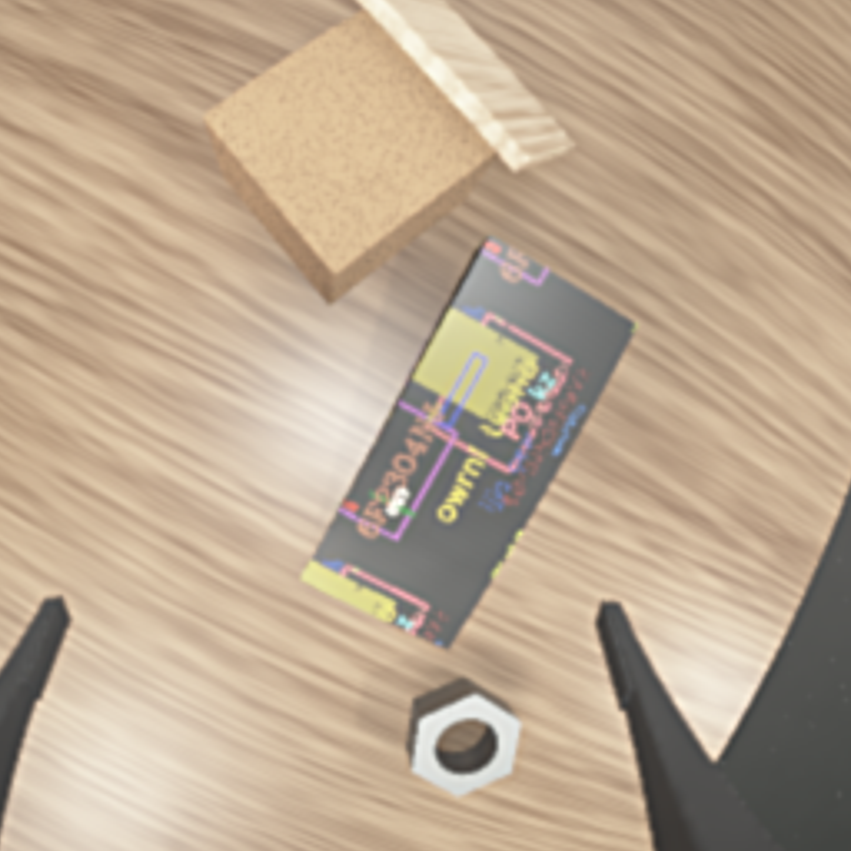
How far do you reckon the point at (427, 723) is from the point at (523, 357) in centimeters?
~11.4 cm
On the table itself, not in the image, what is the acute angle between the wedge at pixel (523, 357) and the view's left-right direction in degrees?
~62°
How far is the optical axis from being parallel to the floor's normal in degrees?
~9°
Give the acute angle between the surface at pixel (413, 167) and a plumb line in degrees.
~90°
